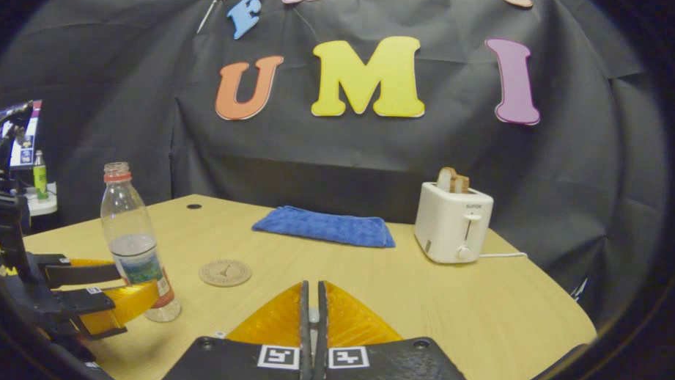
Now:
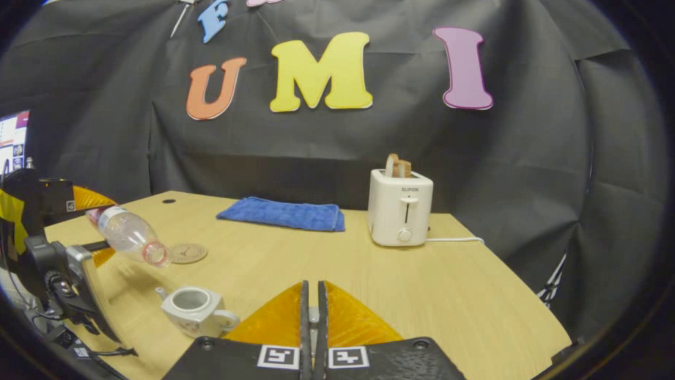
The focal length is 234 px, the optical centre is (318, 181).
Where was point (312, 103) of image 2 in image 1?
[359, 109]
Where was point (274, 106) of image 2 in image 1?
[316, 110]
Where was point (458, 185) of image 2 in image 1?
[503, 201]
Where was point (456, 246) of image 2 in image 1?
[504, 261]
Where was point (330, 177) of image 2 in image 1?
[375, 188]
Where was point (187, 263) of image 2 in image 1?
[230, 286]
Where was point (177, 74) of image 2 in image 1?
[205, 70]
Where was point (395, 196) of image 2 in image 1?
[458, 212]
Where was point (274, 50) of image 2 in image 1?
[316, 50]
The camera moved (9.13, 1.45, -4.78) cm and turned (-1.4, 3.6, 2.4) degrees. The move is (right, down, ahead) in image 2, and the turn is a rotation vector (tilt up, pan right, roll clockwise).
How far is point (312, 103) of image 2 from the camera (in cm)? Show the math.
Same point in image 1: (359, 109)
Lens distortion: too large to triangulate
Estimated depth ≈ 73.4 cm
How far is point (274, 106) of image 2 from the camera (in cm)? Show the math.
Same point in image 1: (316, 110)
Lens distortion: too large to triangulate
Estimated depth ≈ 78.9 cm
